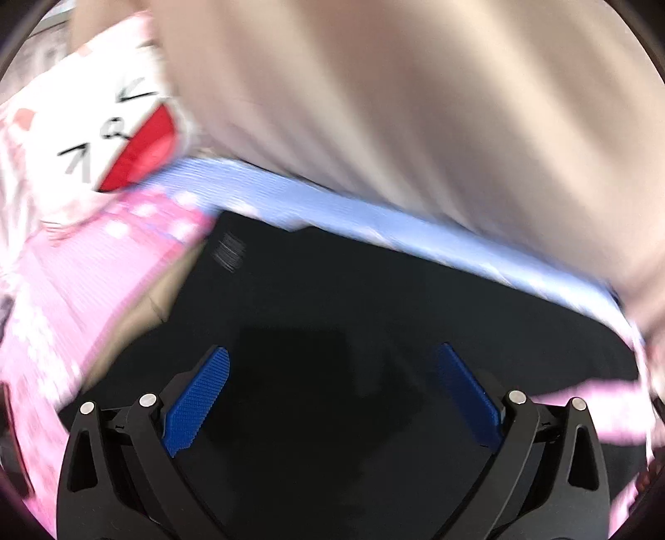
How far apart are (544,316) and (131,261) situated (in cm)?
49.1

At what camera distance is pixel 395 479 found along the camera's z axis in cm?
12.2

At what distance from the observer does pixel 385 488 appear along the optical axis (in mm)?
118

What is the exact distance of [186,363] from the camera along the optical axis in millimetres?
154

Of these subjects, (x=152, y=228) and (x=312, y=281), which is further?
(x=152, y=228)

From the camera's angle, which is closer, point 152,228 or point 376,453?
point 376,453

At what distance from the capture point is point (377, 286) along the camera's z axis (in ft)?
0.734

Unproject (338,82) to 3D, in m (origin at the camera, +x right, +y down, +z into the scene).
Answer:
(0.009, -0.237, 0.258)

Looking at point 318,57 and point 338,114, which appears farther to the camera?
point 338,114

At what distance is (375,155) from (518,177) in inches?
7.98

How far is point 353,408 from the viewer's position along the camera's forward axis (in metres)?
0.157

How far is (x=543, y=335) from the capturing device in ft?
0.712

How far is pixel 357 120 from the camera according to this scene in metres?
0.300

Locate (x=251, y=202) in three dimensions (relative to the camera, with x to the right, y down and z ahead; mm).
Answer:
(-105, -90, 318)

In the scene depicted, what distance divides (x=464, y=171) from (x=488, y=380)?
30.3cm

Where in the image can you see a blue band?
[374,216]

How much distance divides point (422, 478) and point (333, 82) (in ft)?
1.338

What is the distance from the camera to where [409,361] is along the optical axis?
0.186 meters
